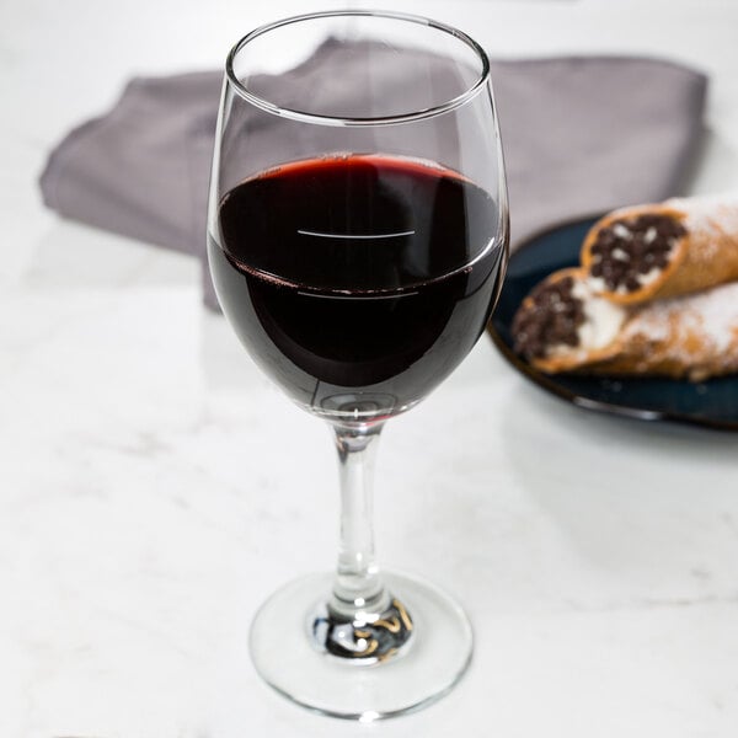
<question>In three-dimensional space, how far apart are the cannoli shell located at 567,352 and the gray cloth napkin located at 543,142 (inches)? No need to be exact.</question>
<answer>7 inches</answer>
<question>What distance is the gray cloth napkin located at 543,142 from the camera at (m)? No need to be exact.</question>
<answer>0.90 meters</answer>
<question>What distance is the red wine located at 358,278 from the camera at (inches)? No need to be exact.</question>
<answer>22 inches</answer>
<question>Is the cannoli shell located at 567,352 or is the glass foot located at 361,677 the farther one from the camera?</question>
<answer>the cannoli shell</answer>
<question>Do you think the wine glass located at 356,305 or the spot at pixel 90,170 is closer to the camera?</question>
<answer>the wine glass located at 356,305</answer>
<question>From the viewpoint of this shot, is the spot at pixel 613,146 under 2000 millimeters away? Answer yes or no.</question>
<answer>yes</answer>
